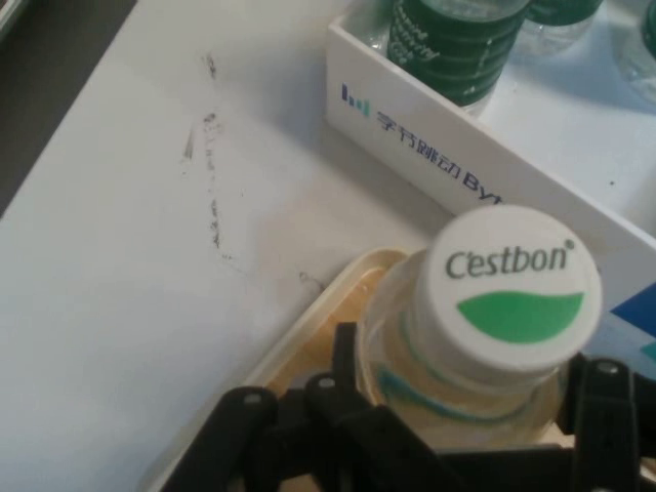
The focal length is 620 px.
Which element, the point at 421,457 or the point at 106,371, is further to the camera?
the point at 106,371

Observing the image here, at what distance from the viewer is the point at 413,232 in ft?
1.091

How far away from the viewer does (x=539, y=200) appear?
27.7cm

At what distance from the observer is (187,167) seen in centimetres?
34.5

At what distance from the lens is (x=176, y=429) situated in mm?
294

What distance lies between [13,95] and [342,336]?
298 millimetres

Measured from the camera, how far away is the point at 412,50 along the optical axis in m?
0.292

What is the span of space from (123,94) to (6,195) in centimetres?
8.5

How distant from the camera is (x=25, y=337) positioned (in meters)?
0.309

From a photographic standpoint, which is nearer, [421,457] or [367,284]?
[421,457]

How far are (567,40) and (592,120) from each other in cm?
4.9

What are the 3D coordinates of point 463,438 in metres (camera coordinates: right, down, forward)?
(0.031, 0.045, 0.144)

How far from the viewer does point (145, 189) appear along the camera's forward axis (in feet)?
1.114

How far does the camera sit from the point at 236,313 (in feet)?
1.032

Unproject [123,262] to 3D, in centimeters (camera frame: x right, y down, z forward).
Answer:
(-10.7, 0.9, 32.4)

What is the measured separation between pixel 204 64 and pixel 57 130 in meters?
0.092

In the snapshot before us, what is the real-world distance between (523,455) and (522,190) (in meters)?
0.186

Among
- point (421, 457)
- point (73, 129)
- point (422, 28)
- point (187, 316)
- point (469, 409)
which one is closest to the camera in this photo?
point (421, 457)

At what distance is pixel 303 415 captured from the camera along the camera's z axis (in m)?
0.131

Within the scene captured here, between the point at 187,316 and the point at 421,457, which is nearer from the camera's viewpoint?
the point at 421,457

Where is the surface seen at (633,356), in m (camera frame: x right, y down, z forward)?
(0.149, 0.054, 0.306)

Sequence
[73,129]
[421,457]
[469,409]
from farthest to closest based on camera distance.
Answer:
[73,129], [469,409], [421,457]

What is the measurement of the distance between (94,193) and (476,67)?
20.8cm
